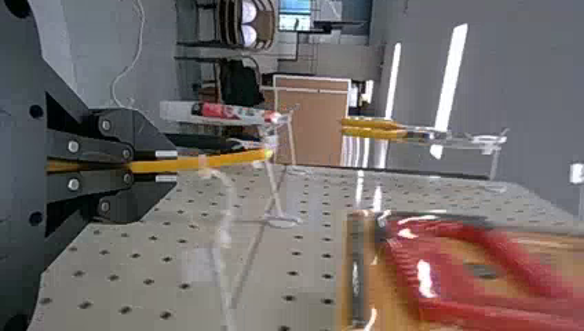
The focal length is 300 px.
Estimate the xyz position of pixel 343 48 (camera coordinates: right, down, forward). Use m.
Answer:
(0.882, -2.165, 5.613)

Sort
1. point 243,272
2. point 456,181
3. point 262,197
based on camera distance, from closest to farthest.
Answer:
point 243,272, point 262,197, point 456,181

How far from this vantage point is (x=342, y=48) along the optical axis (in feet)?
18.417

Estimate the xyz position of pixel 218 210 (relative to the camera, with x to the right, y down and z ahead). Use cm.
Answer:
(-9.4, 5.6, 36.0)

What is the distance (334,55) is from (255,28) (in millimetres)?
2746

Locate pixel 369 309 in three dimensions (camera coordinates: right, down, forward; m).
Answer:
(0.030, 0.061, 0.124)

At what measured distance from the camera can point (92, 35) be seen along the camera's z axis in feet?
6.145

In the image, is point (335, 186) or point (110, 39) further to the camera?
point (110, 39)

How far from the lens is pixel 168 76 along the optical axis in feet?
9.766

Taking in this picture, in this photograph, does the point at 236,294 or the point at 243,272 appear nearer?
the point at 236,294

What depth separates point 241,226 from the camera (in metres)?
0.328

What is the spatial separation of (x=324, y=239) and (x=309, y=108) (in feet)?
11.802

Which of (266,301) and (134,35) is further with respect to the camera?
(134,35)

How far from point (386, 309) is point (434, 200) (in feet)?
1.121

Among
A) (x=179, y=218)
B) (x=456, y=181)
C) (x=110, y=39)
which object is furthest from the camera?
(x=110, y=39)

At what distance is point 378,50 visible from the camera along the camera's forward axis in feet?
18.319

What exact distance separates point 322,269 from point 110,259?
0.612 ft

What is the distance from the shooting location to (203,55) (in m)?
3.751

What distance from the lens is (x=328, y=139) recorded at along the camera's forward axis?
394.7cm

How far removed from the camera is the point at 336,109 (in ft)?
12.442

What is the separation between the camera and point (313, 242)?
0.308m

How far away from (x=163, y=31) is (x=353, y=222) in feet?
10.296

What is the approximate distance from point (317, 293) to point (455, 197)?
0.982ft
